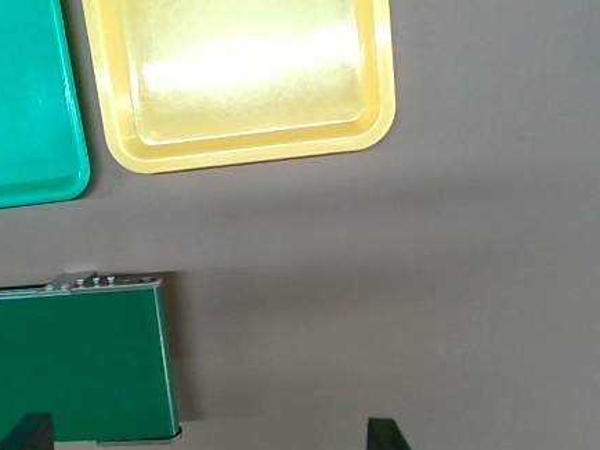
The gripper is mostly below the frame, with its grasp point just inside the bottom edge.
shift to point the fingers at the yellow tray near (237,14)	right: 0 cm and up: 22 cm
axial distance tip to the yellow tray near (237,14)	35 cm
